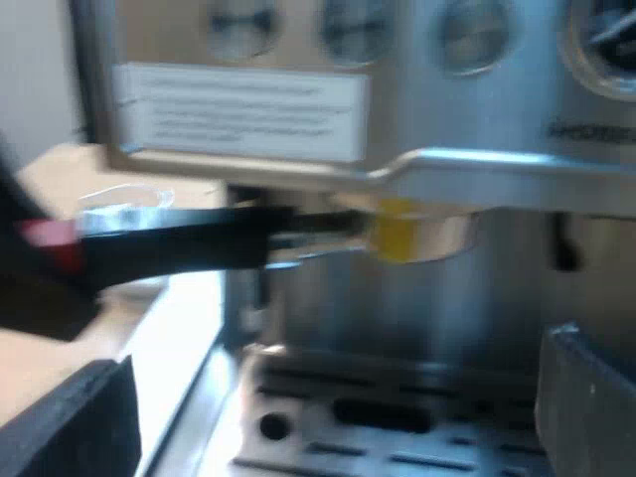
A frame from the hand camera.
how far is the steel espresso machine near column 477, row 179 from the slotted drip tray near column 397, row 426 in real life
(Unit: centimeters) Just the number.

19

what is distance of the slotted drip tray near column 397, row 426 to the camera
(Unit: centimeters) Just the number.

33

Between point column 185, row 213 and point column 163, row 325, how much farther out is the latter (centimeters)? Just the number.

16

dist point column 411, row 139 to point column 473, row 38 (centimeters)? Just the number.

3

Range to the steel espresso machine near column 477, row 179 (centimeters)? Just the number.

18

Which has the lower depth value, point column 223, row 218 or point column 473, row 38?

point column 473, row 38

